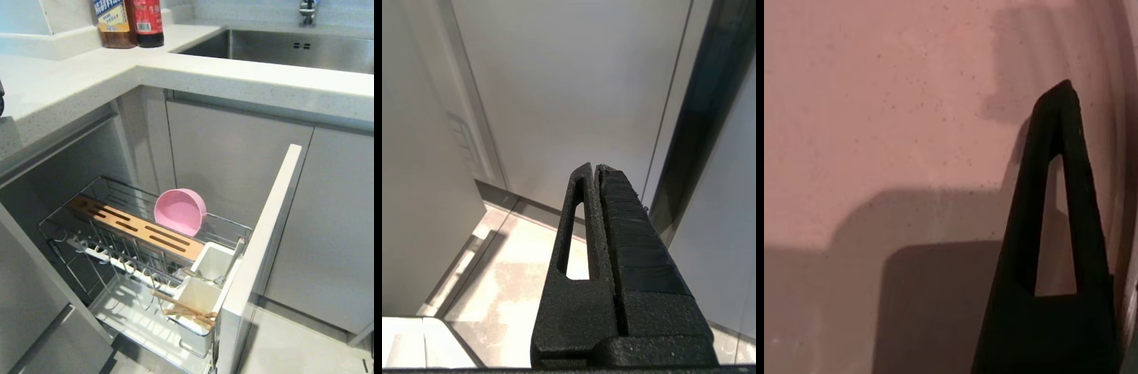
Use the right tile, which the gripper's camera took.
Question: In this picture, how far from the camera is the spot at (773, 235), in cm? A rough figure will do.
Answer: Around 15 cm.

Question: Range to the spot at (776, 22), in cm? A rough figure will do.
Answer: Around 16 cm.

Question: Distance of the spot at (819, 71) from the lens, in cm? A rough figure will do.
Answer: That's 16 cm.

